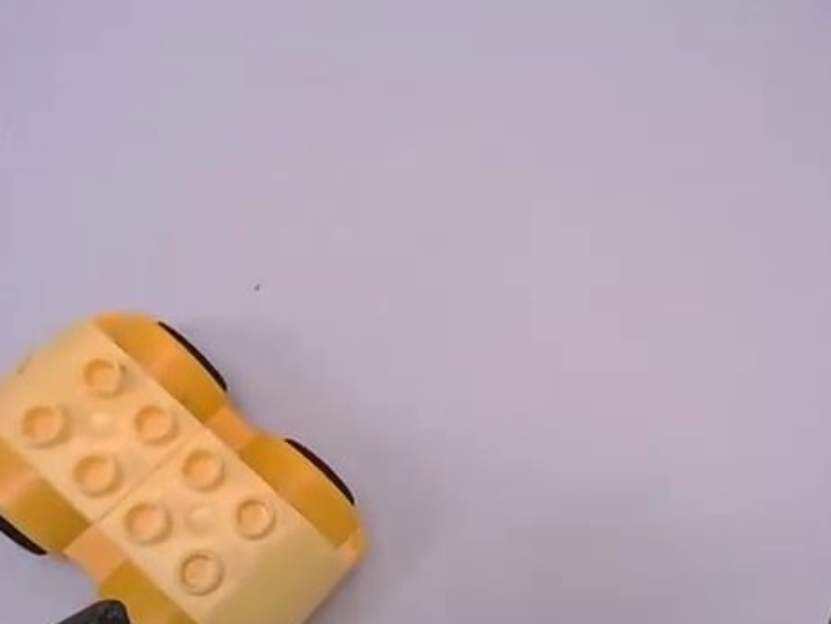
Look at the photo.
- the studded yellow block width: 50 mm
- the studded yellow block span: 88 mm
